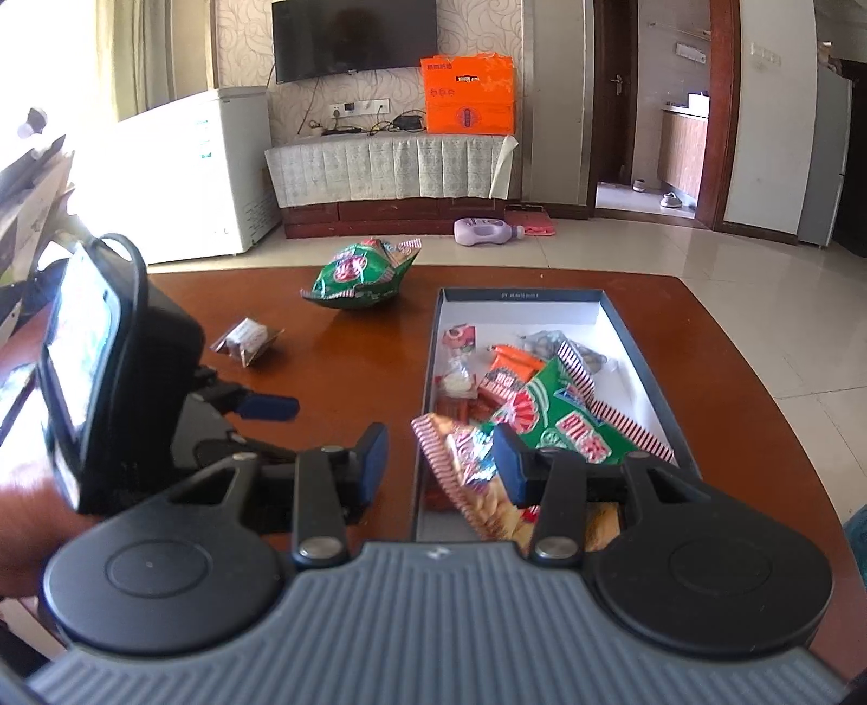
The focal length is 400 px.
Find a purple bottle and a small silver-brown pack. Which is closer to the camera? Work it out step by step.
Purple bottle: pixel (488, 231), depth ≈ 176.1 cm
Small silver-brown pack: pixel (247, 339), depth ≈ 36.0 cm
Comparison: 36.0 < 176.1
Answer: small silver-brown pack
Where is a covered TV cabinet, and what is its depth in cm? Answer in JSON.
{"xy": [390, 168], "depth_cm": 176.1}
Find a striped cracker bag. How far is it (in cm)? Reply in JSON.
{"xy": [466, 461], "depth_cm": 21.3}
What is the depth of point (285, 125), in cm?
200.9
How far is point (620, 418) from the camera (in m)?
0.23
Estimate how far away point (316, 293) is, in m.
0.42
